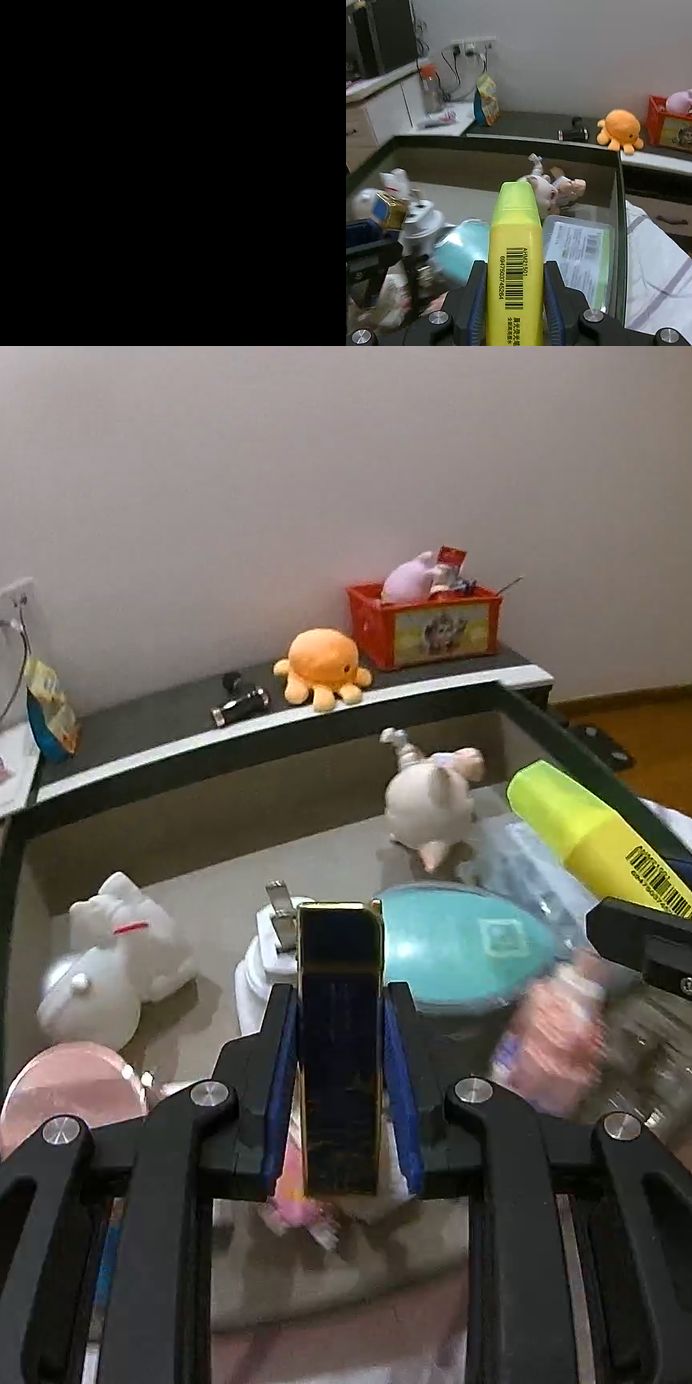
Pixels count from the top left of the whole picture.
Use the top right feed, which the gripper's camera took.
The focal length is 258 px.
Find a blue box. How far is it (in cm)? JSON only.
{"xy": [387, 211], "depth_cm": 15.0}
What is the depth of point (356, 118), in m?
0.857
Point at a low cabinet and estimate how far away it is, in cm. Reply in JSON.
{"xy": [677, 169], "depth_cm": 80.1}
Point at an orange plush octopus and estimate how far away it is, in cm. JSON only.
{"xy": [621, 130], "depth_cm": 86.1}
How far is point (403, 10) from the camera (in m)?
0.867
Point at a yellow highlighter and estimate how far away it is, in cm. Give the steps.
Position in the image: (517, 274)
Opposite edges: (487, 282), (543, 283)
Apparent span = √((543 - 487)² + (283 - 282)²) = 56 px
Physical span ≈ 2.3 cm
Depth = focal length × physical span / apparent span = 258 × 2.3 / 56 = 10.6 cm
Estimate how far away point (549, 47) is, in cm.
98.0
